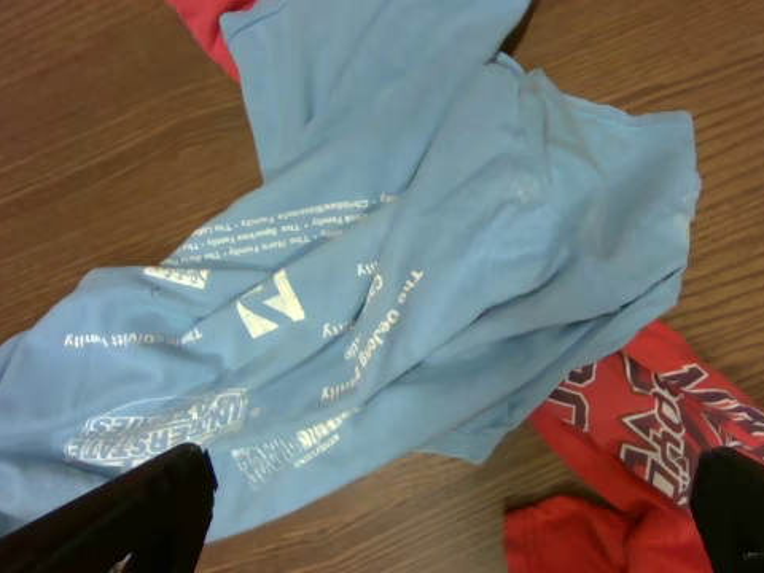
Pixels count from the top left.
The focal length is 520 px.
The off-center distance of the blue cloth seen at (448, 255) from the gripper centerline is 4 mm to the left.
The along-axis distance from the fingertips to the red T-shirt seen at (642, 408) works out to 175 mm.
The depth at the blue cloth is 295 mm.
With the gripper as reference, the red T-shirt seen at (642, 408) sits to the right.
